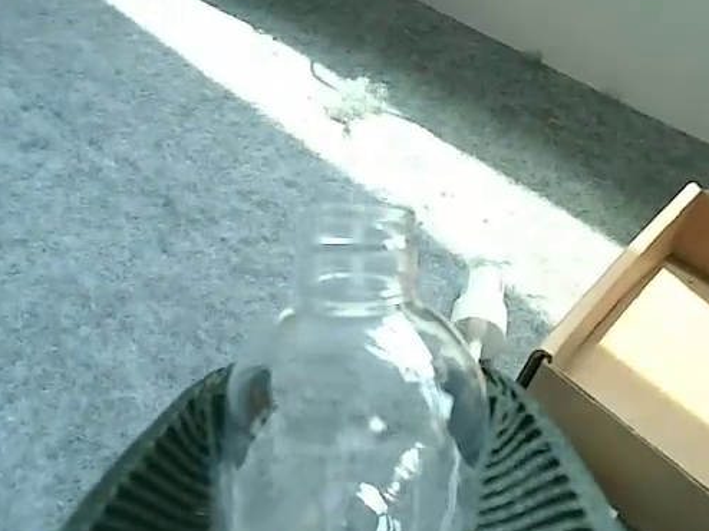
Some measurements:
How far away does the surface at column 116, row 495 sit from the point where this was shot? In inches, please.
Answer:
about 3.4 inches
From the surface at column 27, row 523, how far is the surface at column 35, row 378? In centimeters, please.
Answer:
about 5.1 centimeters
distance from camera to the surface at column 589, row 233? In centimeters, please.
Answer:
about 32.5 centimeters
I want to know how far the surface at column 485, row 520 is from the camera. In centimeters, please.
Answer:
about 9.0 centimeters
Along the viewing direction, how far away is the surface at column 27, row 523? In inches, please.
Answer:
about 7.6 inches
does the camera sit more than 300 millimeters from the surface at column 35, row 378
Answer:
no
